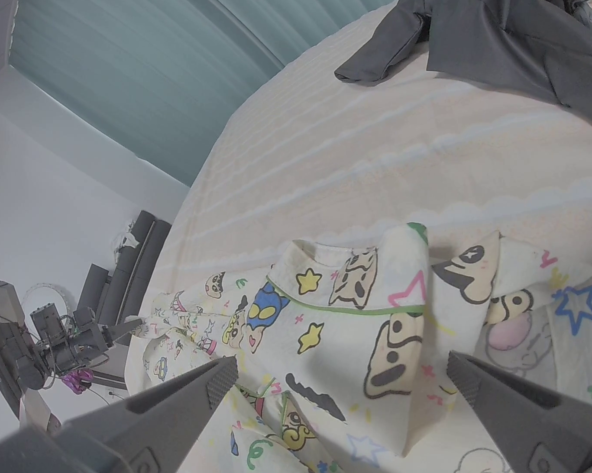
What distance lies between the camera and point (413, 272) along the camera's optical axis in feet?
0.29

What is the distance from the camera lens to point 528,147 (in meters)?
0.10

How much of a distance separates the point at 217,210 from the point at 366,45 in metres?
0.42

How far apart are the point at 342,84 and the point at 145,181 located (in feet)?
7.72

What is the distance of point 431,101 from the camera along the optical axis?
189 mm

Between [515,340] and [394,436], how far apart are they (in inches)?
3.03

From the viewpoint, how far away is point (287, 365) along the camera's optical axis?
130mm

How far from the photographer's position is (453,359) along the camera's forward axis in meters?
0.07

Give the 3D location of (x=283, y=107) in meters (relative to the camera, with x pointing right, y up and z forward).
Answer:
(-0.044, 0.349, 0.567)

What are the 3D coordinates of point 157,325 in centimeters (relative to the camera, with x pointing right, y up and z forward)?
(-26.5, -16.2, 37.7)

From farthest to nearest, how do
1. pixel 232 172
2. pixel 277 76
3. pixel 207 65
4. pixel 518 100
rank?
pixel 207 65 → pixel 277 76 → pixel 232 172 → pixel 518 100

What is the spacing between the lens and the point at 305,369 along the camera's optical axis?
117mm

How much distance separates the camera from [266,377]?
17.6 centimetres

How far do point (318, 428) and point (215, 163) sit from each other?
84.3cm

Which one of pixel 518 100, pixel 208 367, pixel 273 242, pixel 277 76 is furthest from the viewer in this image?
pixel 277 76

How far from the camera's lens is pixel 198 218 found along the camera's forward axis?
581 millimetres

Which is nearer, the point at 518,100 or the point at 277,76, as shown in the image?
the point at 518,100

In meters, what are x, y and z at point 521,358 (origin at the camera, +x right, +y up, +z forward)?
(0.107, -0.060, 0.065)

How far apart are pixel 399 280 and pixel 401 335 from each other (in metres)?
0.03

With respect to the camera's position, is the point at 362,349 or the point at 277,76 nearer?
the point at 362,349

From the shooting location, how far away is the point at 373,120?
24.4 cm

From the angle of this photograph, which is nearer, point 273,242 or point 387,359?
point 387,359

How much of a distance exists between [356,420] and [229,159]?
0.70 metres
